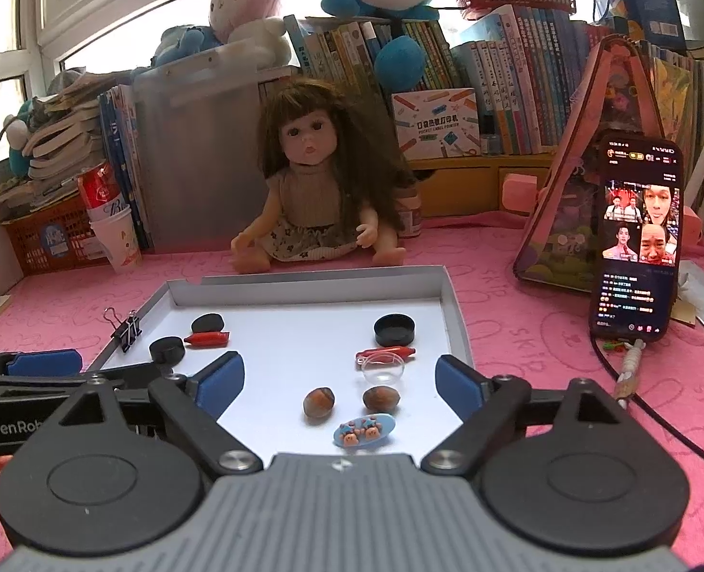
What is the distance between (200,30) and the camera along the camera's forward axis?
431 mm

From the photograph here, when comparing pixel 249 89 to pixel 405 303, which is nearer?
pixel 405 303

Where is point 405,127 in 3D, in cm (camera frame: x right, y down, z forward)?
(7.4, -21.4, 44.7)

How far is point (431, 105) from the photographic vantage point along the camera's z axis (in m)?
0.430

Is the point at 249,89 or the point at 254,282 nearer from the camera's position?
the point at 254,282

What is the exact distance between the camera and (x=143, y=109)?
0.455 m

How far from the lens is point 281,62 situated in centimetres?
46.3

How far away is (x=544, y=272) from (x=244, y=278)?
0.305m

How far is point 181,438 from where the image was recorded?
6.5 cm

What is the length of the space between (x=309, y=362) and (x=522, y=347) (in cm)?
17.4

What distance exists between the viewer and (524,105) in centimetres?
42.2

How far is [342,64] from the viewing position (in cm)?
46.1

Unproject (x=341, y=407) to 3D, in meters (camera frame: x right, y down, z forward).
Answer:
(-0.007, 0.085, 0.240)

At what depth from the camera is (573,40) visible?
1.205ft

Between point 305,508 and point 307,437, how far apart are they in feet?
0.614

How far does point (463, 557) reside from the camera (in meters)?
0.035

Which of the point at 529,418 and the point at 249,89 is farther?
the point at 249,89

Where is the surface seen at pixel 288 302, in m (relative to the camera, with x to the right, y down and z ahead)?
(-0.064, 0.017, 0.357)

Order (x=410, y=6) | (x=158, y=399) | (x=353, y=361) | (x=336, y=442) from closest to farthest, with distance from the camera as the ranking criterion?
1. (x=158, y=399)
2. (x=336, y=442)
3. (x=353, y=361)
4. (x=410, y=6)

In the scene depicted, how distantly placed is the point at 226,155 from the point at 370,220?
10.10 inches

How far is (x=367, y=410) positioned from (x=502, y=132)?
16.38 inches

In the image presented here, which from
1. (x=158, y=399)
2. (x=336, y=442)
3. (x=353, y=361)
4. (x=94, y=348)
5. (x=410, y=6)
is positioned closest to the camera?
(x=158, y=399)

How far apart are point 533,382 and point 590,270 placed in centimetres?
14.4
